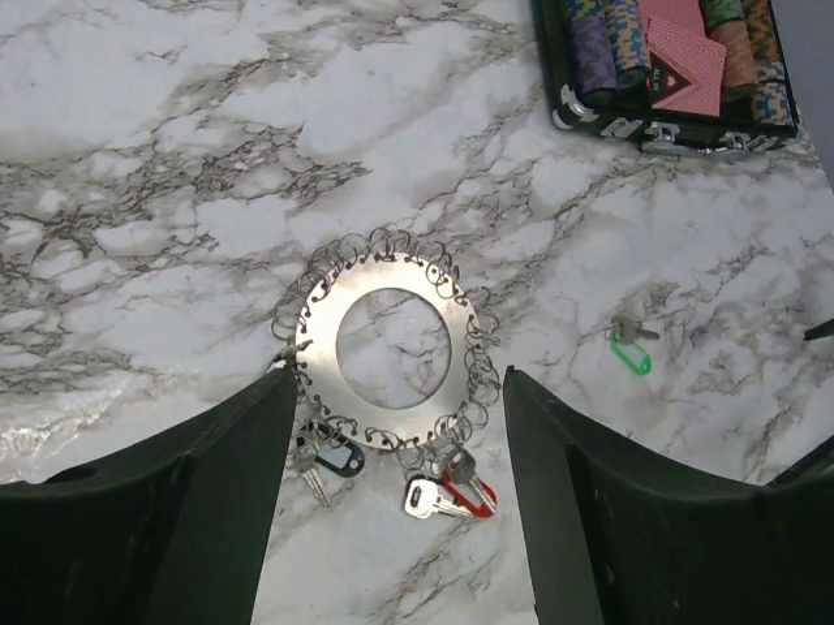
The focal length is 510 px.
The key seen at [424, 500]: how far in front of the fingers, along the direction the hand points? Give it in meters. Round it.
~0.05 meters
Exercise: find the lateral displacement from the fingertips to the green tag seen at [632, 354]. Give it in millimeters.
190 millimeters right
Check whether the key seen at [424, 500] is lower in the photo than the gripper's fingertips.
yes
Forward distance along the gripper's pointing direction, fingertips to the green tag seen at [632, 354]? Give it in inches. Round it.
~7 inches
